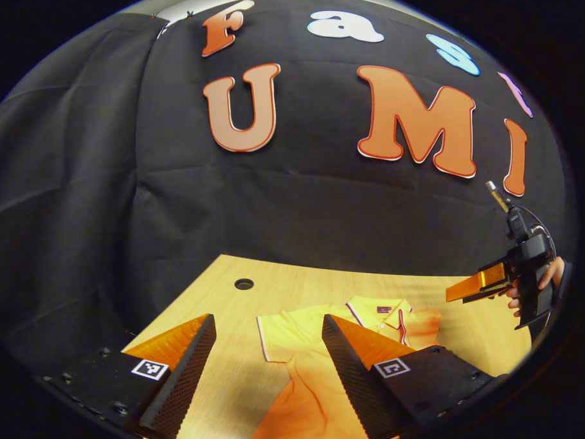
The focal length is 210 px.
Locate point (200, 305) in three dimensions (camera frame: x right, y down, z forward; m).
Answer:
(-0.214, 0.234, 0.418)

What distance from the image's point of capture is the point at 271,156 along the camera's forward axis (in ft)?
1.88

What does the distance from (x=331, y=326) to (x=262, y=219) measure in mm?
543

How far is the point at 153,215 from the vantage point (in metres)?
0.65

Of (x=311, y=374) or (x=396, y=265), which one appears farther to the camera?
(x=396, y=265)

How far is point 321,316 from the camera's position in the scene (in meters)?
0.42

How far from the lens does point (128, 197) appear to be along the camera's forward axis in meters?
0.58

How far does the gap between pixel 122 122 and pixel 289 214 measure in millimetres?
738

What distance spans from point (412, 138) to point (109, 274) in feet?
3.56

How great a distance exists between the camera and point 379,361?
7.5 centimetres

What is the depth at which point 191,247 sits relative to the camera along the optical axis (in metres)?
0.71

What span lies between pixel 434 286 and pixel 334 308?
14.76 inches

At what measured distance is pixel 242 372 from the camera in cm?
25.1

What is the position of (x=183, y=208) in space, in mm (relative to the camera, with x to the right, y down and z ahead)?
(-396, -51, 679)

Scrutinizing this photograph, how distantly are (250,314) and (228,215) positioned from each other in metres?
0.39

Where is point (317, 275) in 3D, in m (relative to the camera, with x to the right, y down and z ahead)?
(0.078, 0.194, 0.605)

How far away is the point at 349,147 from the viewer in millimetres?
511

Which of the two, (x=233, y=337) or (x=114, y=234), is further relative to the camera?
(x=114, y=234)

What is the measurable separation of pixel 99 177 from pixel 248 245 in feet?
1.99

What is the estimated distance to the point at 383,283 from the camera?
1.856 feet

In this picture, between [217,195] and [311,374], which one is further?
[217,195]

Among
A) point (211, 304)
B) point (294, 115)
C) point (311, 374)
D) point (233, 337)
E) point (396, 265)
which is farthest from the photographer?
point (396, 265)

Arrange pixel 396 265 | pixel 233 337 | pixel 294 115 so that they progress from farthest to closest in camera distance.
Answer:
1. pixel 396 265
2. pixel 294 115
3. pixel 233 337
